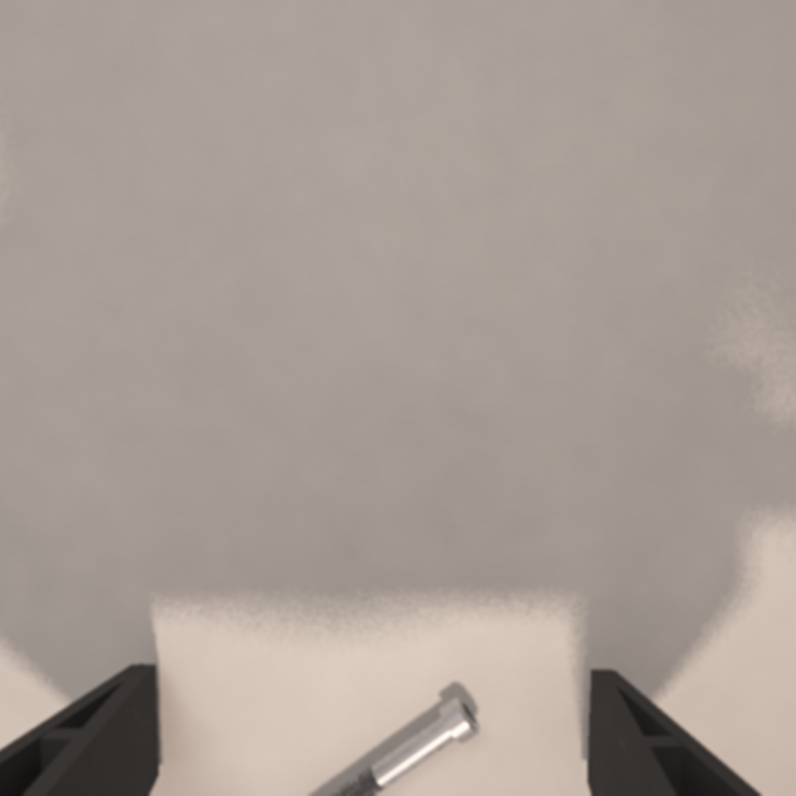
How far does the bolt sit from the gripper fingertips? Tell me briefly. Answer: The gap between the jaw tips and the bolt is about 0.6 cm.
